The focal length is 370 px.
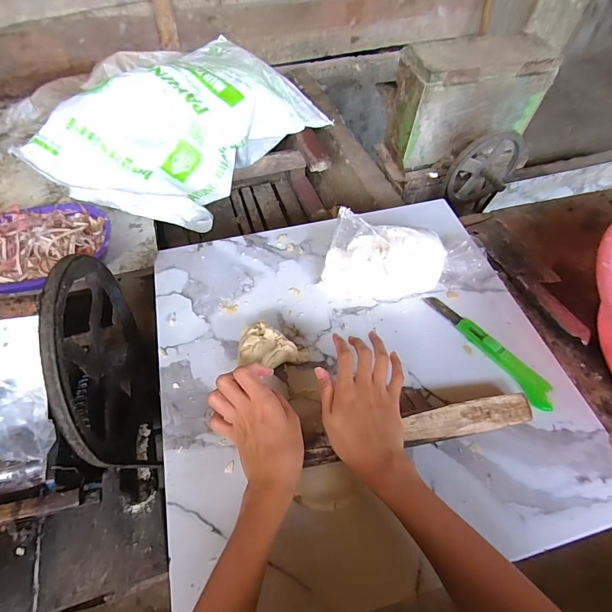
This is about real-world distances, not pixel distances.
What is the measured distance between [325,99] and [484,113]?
0.522 metres

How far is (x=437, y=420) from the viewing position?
40.3 cm

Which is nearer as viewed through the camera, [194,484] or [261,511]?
[261,511]

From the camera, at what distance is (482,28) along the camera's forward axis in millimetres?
1532

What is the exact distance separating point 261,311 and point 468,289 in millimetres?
301

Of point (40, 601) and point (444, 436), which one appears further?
point (40, 601)

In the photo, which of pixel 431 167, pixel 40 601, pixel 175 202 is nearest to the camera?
pixel 40 601

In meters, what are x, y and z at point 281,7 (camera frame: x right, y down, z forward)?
(-0.085, -1.034, 1.281)

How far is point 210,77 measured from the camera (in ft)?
2.911

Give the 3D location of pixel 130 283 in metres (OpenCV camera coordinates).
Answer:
(-0.392, -0.050, 0.824)

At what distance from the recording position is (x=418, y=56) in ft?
2.616

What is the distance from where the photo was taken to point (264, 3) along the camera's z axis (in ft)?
4.106

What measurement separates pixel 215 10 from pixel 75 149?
0.765 metres

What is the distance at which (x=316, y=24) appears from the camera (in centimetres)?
135.4

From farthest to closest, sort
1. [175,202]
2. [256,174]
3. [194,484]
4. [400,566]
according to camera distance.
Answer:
[256,174] → [175,202] → [194,484] → [400,566]

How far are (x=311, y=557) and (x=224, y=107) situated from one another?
2.947 ft

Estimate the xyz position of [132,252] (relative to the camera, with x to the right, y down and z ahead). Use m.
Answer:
(-0.394, -0.121, 0.839)

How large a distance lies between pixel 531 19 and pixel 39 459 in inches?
76.77

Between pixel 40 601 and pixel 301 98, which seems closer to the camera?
pixel 40 601

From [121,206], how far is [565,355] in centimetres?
89.7

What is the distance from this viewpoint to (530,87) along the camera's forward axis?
2.843 feet

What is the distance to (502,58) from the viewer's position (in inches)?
31.91

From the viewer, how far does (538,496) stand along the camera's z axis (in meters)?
0.391
